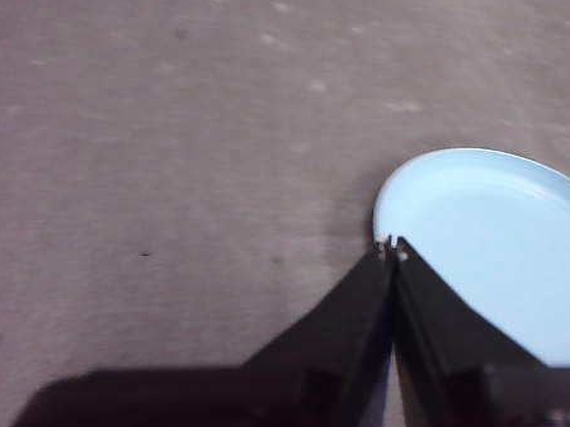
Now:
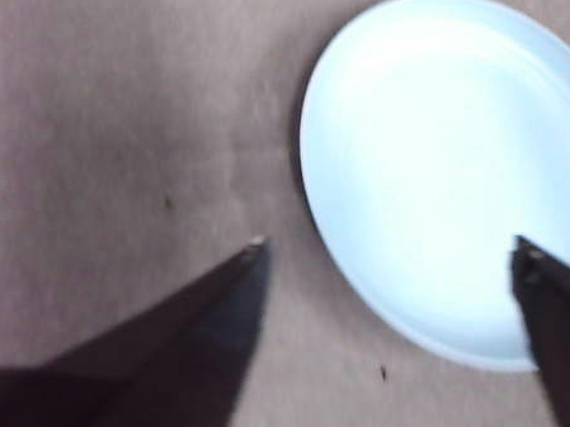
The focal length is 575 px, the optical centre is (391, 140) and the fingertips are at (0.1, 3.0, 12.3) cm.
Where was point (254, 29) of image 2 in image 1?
[347, 168]
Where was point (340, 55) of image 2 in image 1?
[407, 175]
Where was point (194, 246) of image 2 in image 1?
[291, 289]
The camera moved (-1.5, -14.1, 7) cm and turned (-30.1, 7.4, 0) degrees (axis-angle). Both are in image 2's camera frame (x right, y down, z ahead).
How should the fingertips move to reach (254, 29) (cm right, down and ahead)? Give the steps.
Match in image 1: (347, 168)
Lens distortion: small
Without the rotation = (347, 168) rotated by (30.1, -7.4, 0) degrees = (259, -160)
Shift in y = -160 - 29 = -189 px
Pixels from centre = -160 - 140 = -300 px
Depth = (focal length * move down - pixels from centre * move ahead) / shift = (575 * (-14.1) - (-300) * 7) / (-189) = (-8107.5 - (-2100)) / (-189) = -6007.5 / (-189) = 31.8 cm
Right of the camera = (x - centre x) * depth / focal length = (254 - 391) * 31.8 / 575 = -7.6 cm
Down from the camera = (y - centre y) * depth / focal length = (29 - 140) * 31.8 / 575 = -6.1 cm
From the fingertips = (right, down, depth) - fingertips = (-7.6, -6.1, 31.8) - (0.1, 3.0, 12.3) = (-7.7, -9.1, 19.5) cm
Between the fingers? no
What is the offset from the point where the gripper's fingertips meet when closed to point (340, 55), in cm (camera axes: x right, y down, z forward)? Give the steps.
Match in image 1: (407, 175)
Lens distortion: small
Without the rotation = (407, 175) rotated by (30.1, -7.4, 0) degrees = (328, -149)
Shift in y = -149 - 55 = -204 px
Pixels from centre = -149 - 140 = -289 px
Depth = (focal length * move down - pixels from centre * move ahead) / shift = (575 * (-14.1) - (-289) * 7) / (-204) = (-8107.5 - (-2023)) / (-204) = -6084.5 / (-204) = 29.8 cm
Right of the camera = (x - centre x) * depth / focal length = (340 - 391) * 29.8 / 575 = -2.6 cm
Down from the camera = (y - centre y) * depth / focal length = (55 - 140) * 29.8 / 575 = -4.4 cm
From the fingertips = (right, down, depth) - fingertips = (-2.6, -4.4, 29.8) - (0.1, 3.0, 12.3) = (-2.7, -7.4, 17.5) cm
Between the fingers? no
